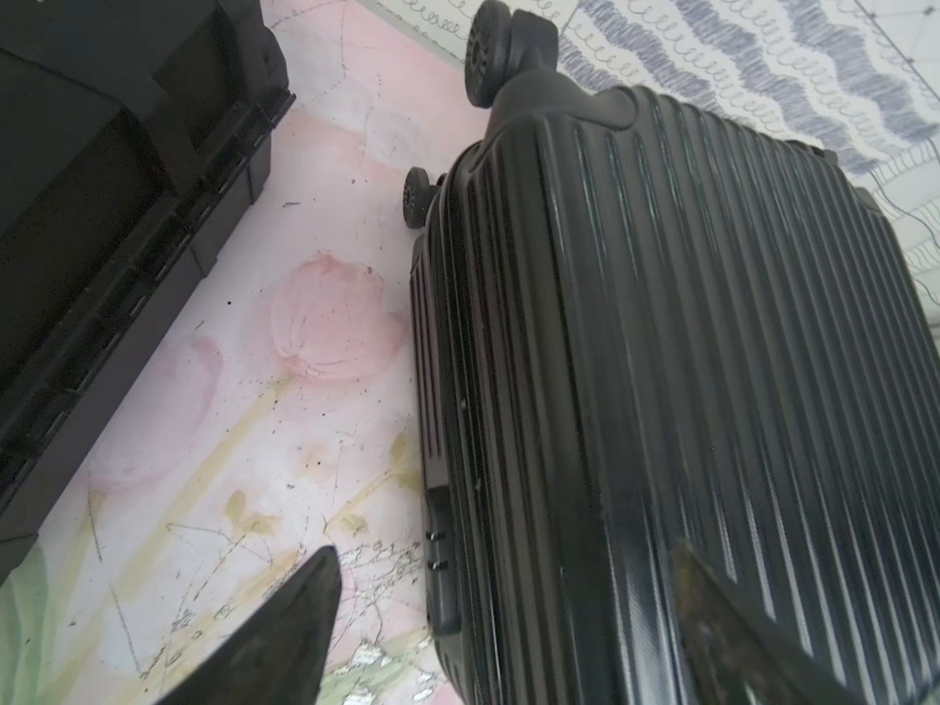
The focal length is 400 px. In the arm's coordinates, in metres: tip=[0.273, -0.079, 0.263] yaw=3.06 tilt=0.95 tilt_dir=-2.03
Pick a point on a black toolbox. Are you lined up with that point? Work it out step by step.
Black toolbox: pixel (121, 104)
Going straight down, the gripper lands at: (359, 533)
Offset right in the picture ≈ -0.137 m
Offset up in the picture ≈ 0.158 m
Picture right, in the arm's axes = (cos(yaw), sin(yaw)) = (cos(3.06), sin(3.06)) = (-0.997, 0.082)
Picture up, in the arm's axes = (-sin(yaw), cos(yaw)) = (-0.082, -0.997)
Move = offset right × picture right + offset up × picture up = -0.137 × (-0.997, 0.082) + 0.158 × (-0.082, -0.997) = (0.124, -0.169) m
Target = tip + move = (0.273, -0.079) + (0.124, -0.169) = (0.397, -0.248) m
Length of the move = √(0.124² + (-0.169)²) = 0.210 m
Lined up (within 0.02 m)? 0.210 ≥ 0.02, so no
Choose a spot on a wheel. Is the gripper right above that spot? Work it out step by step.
Wheel: pixel (410, 197)
Going straight down, the gripper lands at: (359, 533)
Offset right in the picture ≈ 0.004 m
Offset up in the picture ≈ 0.269 m
Picture right, in the arm's axes = (cos(yaw), sin(yaw)) = (cos(3.06), sin(3.06)) = (-0.997, 0.082)
Picture up, in the arm's axes = (-sin(yaw), cos(yaw)) = (-0.082, -0.997)
Move = offset right × picture right + offset up × picture up = 0.004 × (-0.997, 0.082) + 0.269 × (-0.082, -0.997) = (-0.026, -0.268) m
Target = tip + move = (0.273, -0.079) + (-0.026, -0.268) = (0.247, -0.347) m
Length of the move = √((-0.026)² + (-0.268)²) = 0.269 m
Lined up (within 0.02 m)? 0.269 ≥ 0.02, so no
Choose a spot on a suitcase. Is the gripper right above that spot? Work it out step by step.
Suitcase: pixel (708, 517)
Going straight down, the gripper lands at: (359, 533)
Offset right in the picture ≈ 0.095 m
Offset up in the picture ≈ 0.010 m
Picture right, in the arm's axes = (cos(yaw), sin(yaw)) = (cos(3.06), sin(3.06)) = (-0.997, 0.082)
Picture up, in the arm's axes = (-sin(yaw), cos(yaw)) = (-0.082, -0.997)
Move = offset right × picture right + offset up × picture up = 0.095 × (-0.997, 0.082) + 0.010 × (-0.082, -0.997) = (-0.096, -0.002) m
Target = tip + move = (0.273, -0.079) + (-0.096, -0.002) = (0.177, -0.081) m
Length of the move = √((-0.096)² + (-0.002)²) = 0.096 m
Lined up (within 0.02 m)? 0.096 ≥ 0.02, so no
